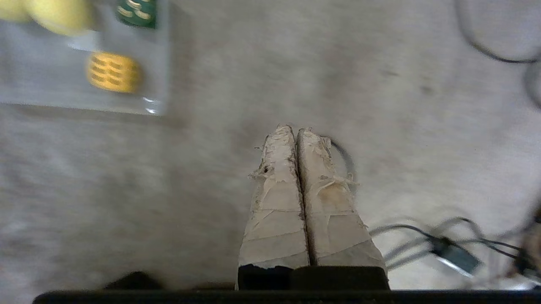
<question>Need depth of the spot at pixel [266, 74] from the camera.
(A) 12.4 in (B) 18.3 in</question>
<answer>(B)</answer>
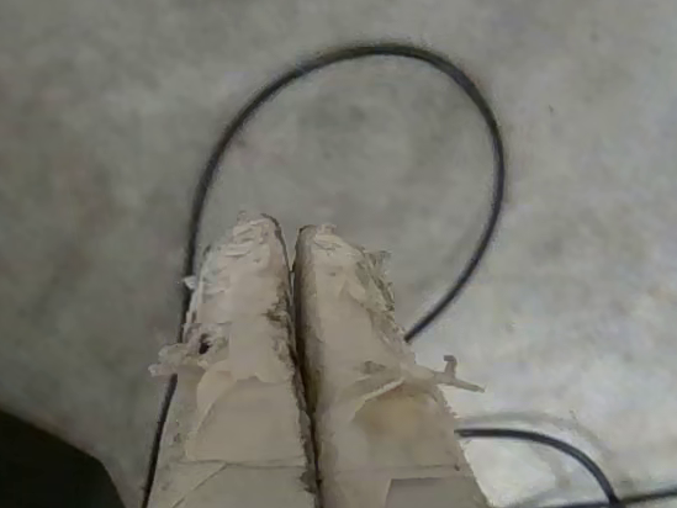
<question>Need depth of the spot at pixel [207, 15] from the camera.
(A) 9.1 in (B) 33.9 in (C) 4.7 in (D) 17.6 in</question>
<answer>(D)</answer>
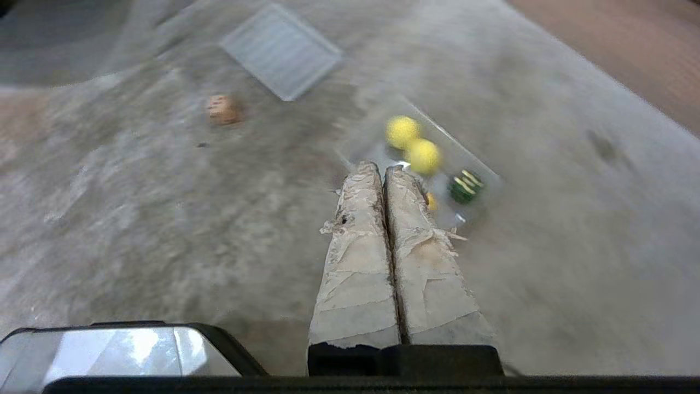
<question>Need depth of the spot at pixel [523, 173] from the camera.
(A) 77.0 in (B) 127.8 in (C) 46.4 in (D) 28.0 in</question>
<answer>(D)</answer>
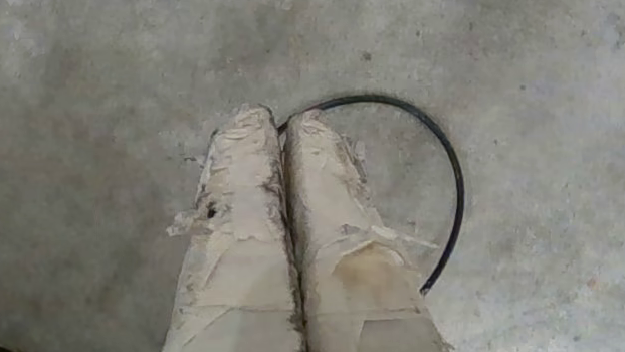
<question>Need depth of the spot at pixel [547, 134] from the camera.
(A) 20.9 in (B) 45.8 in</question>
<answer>(A)</answer>
